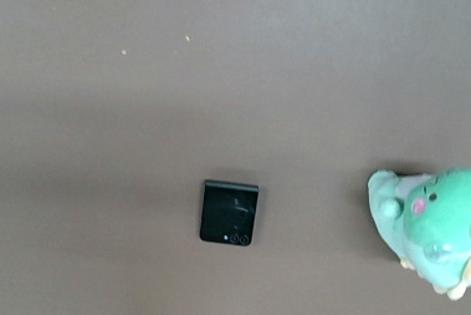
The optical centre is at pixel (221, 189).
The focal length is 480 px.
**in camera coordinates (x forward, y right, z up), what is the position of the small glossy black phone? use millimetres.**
(636, 10, -31)

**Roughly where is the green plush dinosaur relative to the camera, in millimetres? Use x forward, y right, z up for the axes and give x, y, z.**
(464, 214, -37)

